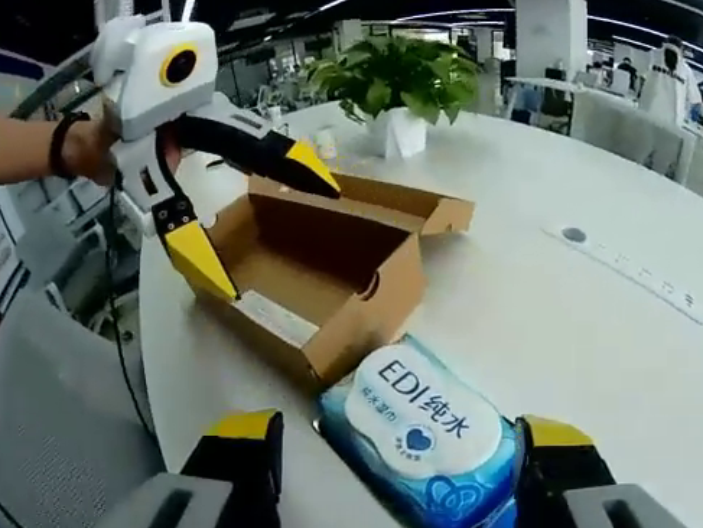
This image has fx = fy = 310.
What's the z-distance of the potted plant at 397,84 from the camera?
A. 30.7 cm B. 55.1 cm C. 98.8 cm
B.
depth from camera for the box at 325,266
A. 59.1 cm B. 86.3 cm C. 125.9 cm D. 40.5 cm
D.
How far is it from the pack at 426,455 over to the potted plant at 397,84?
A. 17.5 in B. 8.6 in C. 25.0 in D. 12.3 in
C.
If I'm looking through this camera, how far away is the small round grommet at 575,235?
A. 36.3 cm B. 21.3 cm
A.
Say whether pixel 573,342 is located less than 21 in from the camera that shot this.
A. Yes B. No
A.
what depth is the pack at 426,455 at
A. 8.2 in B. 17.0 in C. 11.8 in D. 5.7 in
D.
